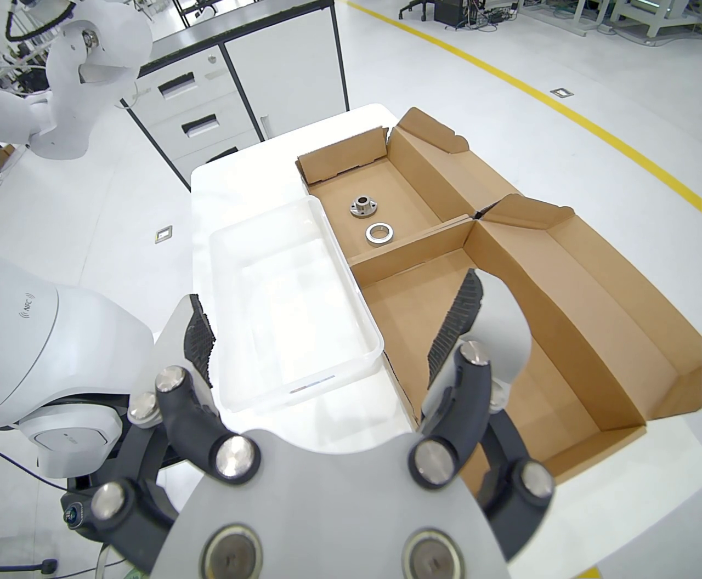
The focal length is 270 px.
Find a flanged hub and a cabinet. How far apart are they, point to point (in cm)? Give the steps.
Flanged hub: at (362, 209), depth ~ 53.0 cm
Cabinet: at (209, 120), depth ~ 94.3 cm
Gap in the image plane ~ 67.4 cm
Depth gap = 94.3 - 53.0 = 41.3 cm
Total distance = sqrt(gap in the image plane**2 + depth gap**2) = sqrt(67.4**2 + 41.3**2) = 79.0 cm
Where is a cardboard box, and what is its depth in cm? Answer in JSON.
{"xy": [406, 262], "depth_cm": 43.2}
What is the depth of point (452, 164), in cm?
57.5
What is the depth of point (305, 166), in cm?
58.2
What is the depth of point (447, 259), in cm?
44.6
